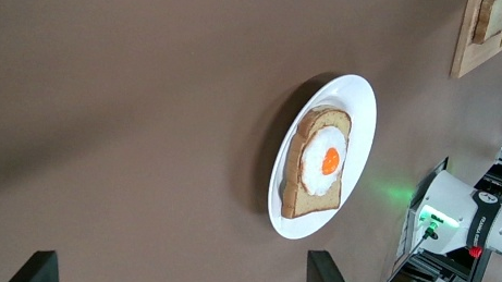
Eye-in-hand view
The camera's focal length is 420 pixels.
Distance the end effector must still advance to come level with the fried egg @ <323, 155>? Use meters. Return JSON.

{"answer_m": 0.347}

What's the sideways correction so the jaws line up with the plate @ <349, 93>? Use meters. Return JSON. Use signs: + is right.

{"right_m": 0.185}

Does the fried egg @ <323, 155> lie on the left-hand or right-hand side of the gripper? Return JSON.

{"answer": "right"}

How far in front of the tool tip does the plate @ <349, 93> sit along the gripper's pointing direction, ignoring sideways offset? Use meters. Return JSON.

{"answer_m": 0.373}

